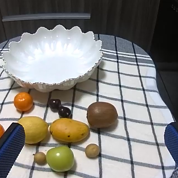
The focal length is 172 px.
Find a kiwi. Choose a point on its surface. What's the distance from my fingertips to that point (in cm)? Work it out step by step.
Where the fingertips would meet: at (96, 121), depth ≈ 12.9 cm
Kiwi: at (102, 114), depth ≈ 32.9 cm
Ahead = object depth - fingertip depth = 32.9 - 12.9 = 20.0 cm
Right of the fingertips ≈ 1.3 cm
Down from the fingertips ≈ 4.2 cm
Distance = sqrt(ahead^2 + right^2 + down^2) = sqrt(20.0^2 + 1.3^2 + 4.2^2) = 20.5 cm
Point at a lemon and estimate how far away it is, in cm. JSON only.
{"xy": [35, 129], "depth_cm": 29.0}
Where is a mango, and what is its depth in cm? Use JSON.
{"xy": [69, 130], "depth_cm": 30.8}
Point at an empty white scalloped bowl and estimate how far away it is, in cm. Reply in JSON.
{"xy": [53, 60], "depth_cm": 52.8}
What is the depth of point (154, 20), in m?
1.003
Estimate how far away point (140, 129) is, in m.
0.351
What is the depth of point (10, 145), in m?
0.085
